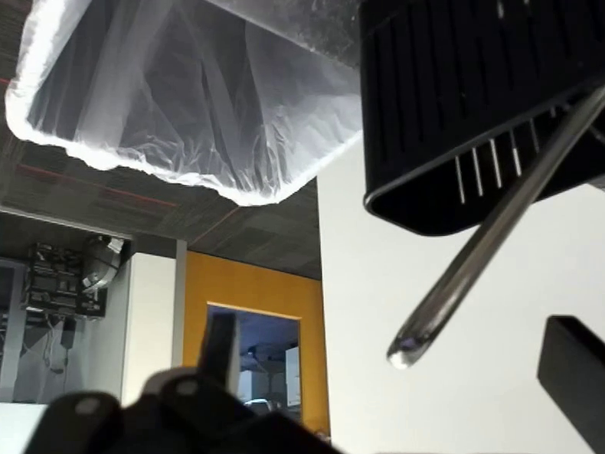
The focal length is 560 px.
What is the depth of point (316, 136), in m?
0.737
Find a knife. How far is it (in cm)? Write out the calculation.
Location: (498, 223)
Edges: (394, 366), (598, 87)
Size in the image = √((598 - 394)² + (366 - 87)²) = 346 px
Real size ≈ 11.4 cm
Depth = focal length · real size / size in the image = 560 · 11.4 / 346 = 18.5 cm
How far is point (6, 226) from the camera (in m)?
2.571
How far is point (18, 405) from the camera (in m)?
2.639
